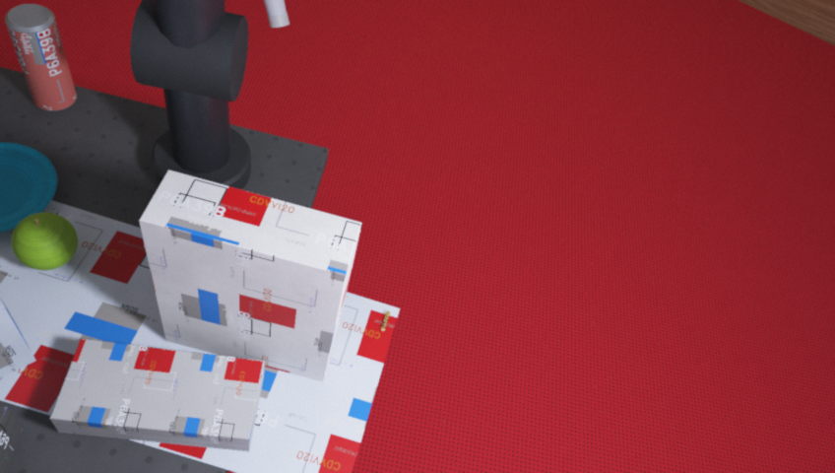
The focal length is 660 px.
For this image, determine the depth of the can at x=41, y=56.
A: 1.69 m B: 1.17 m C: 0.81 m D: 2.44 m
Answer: C: 0.81 m
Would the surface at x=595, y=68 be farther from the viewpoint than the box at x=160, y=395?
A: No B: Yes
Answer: B: Yes
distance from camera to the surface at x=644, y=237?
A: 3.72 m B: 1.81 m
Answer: B: 1.81 m
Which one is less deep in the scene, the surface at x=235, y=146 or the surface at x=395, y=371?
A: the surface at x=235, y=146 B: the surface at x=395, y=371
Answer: A: the surface at x=235, y=146
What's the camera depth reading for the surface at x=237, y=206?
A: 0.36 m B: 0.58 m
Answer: B: 0.58 m
